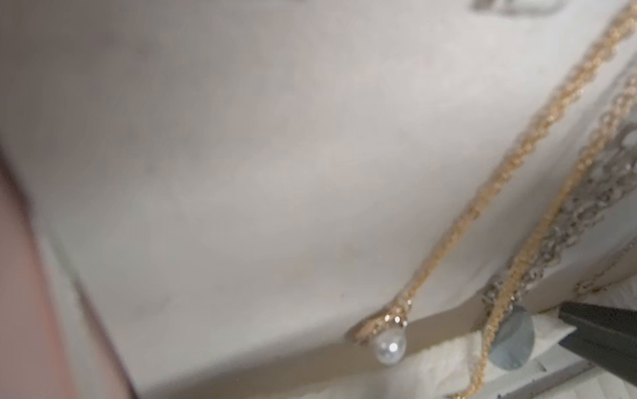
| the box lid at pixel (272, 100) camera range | 4.8 cm. |
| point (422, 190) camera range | 6.6 cm. |
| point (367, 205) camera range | 6.5 cm. |
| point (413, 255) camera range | 8.0 cm. |
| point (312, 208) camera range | 6.2 cm. |
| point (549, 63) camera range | 5.2 cm. |
